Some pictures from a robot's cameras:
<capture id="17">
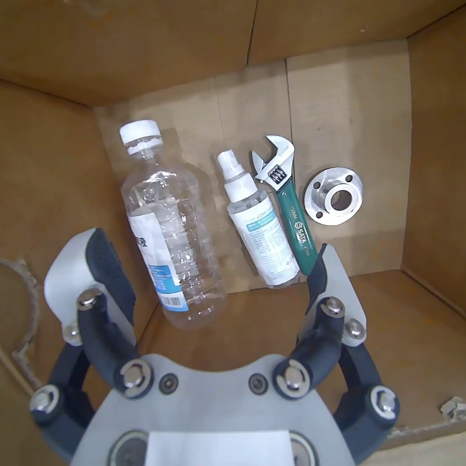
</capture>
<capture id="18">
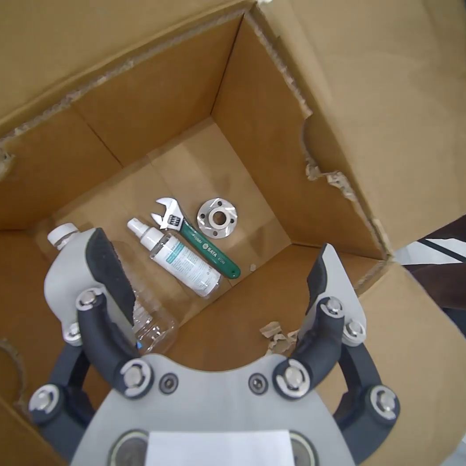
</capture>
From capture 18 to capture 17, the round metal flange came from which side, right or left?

Left

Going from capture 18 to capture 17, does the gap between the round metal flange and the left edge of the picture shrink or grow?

Grow

